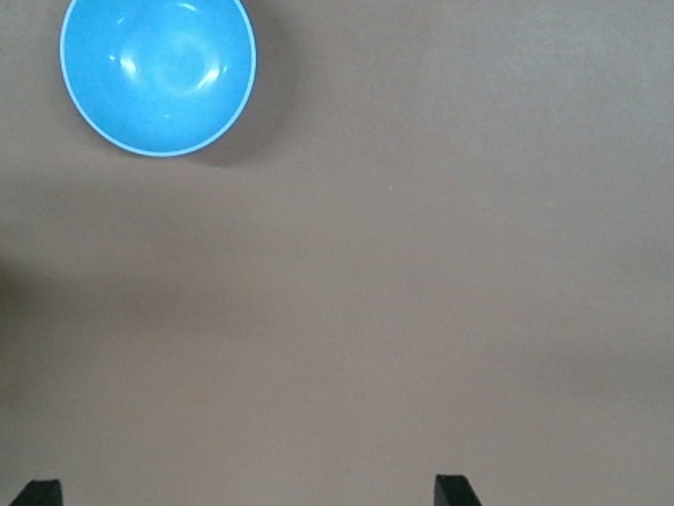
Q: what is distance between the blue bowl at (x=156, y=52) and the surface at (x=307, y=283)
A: 214 millimeters
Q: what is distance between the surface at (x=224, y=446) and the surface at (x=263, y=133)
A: 275 millimeters
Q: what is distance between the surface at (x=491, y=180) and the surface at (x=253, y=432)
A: 292 millimeters
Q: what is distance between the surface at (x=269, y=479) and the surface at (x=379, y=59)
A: 370 millimeters
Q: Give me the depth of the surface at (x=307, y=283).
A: 516 millimeters
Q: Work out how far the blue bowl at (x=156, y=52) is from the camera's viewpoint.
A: 462 millimeters
